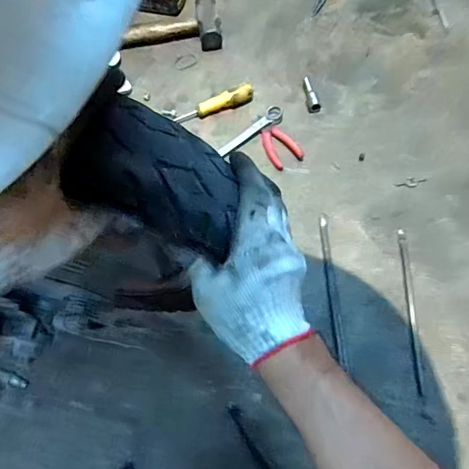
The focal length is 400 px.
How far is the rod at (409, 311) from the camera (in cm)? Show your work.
Edges: (401, 229), (422, 396)
Real span ≈ 25.0 cm
Span in the image = sqrt((422 - 401)^2 + (396 - 229)^2) = 168 px
Depth = focal length * real span / span in the image = 400 * 25.0 / 168 = 59.5 cm
